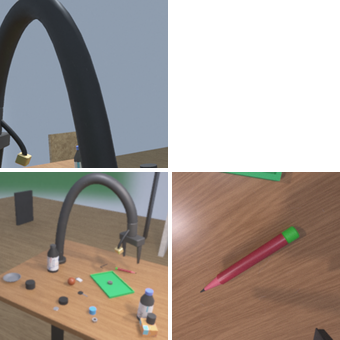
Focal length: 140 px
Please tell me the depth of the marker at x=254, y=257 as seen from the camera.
It's 14.2 cm away.
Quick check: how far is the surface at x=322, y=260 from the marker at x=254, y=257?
My estimate is 7.5 cm.
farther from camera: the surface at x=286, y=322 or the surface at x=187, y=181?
The more distant is the surface at x=286, y=322.
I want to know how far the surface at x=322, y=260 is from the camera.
The camera is 16.5 cm from the surface at x=322, y=260.
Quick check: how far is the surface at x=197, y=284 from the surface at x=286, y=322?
Looks like 12.9 cm.
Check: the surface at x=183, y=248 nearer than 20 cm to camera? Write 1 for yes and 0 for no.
1
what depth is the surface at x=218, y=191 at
Its depth is about 12.4 cm.
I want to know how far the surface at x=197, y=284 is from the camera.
Approximately 16.3 cm.
